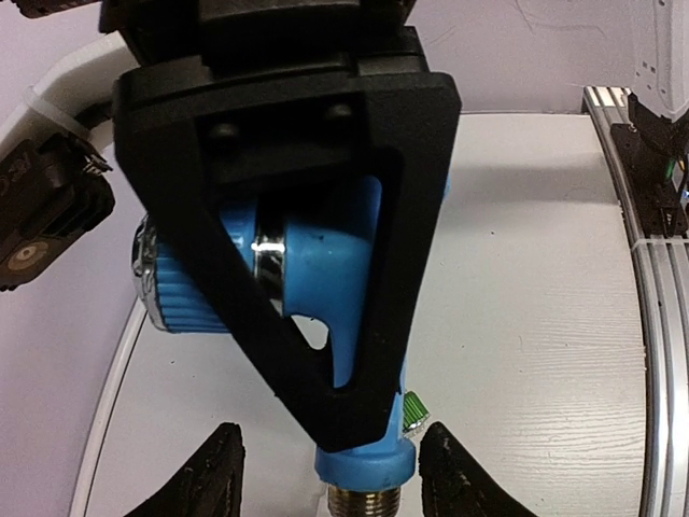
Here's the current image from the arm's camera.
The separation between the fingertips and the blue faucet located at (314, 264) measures 5.4 centimetres.
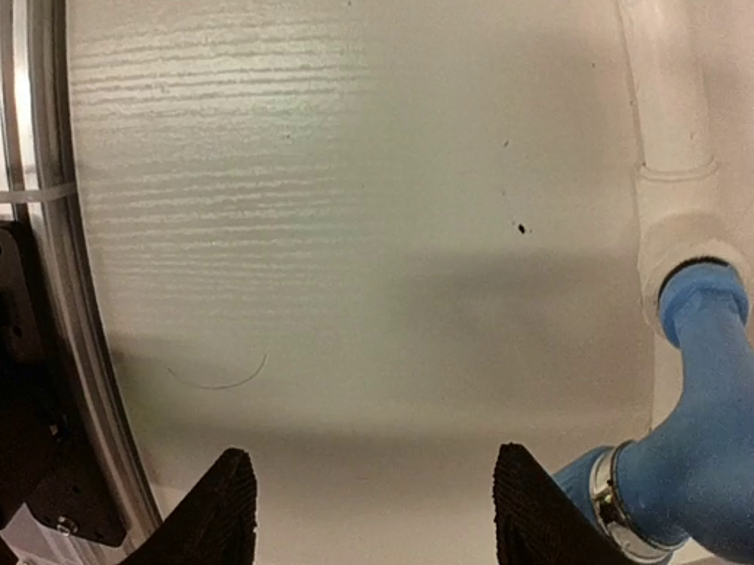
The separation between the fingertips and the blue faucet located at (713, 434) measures 6.6 centimetres.
